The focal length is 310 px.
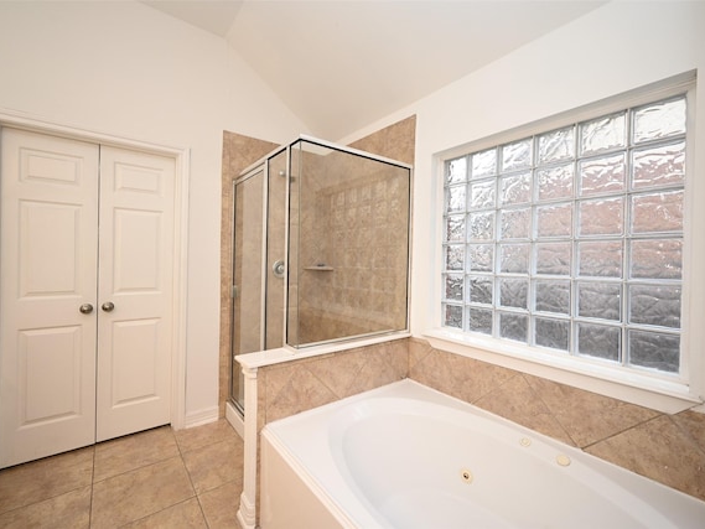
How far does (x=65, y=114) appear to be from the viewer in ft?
5.93

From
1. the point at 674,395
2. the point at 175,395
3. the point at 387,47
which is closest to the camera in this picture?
the point at 674,395

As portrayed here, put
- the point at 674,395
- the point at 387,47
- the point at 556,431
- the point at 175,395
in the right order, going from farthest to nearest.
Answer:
the point at 175,395
the point at 387,47
the point at 556,431
the point at 674,395

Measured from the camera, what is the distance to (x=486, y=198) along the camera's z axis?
1.80 m

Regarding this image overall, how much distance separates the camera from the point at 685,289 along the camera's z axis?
1.14 m

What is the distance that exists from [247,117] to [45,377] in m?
2.20

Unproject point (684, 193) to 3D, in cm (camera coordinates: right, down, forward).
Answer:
(125, -27, 117)

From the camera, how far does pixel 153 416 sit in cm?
220

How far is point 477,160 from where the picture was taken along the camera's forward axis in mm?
1840

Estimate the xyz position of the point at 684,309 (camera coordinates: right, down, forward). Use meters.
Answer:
(1.22, 0.16, 1.14)

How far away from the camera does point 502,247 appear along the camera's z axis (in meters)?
1.72

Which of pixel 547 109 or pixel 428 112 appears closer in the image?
pixel 547 109

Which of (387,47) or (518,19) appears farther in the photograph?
(387,47)

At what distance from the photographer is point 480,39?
155 cm

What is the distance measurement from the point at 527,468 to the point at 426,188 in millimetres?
1527

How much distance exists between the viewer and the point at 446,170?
200 cm

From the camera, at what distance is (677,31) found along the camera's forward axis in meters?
1.09

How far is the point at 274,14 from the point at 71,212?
5.82 feet

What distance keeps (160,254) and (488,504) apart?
241 cm

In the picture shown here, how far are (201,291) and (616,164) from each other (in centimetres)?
252

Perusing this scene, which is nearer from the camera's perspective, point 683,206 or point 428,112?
point 683,206

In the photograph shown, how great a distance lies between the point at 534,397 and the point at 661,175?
1.07 metres

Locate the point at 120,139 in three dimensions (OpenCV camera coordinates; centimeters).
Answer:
(-147, -80, 197)
